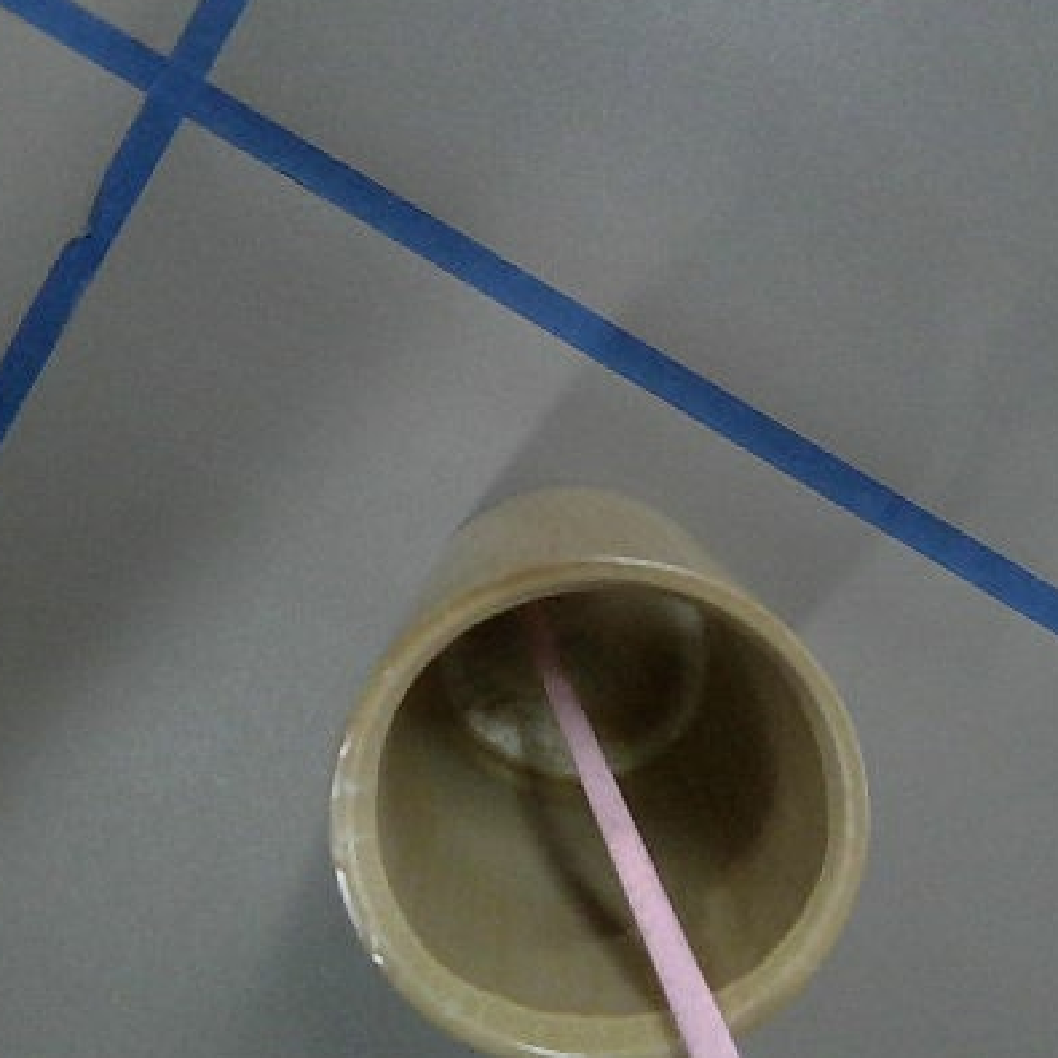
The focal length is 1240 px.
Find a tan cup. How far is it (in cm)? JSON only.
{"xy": [486, 903], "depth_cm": 22.6}
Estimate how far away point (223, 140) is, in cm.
30.5
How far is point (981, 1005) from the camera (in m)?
0.328
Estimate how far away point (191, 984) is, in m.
0.326
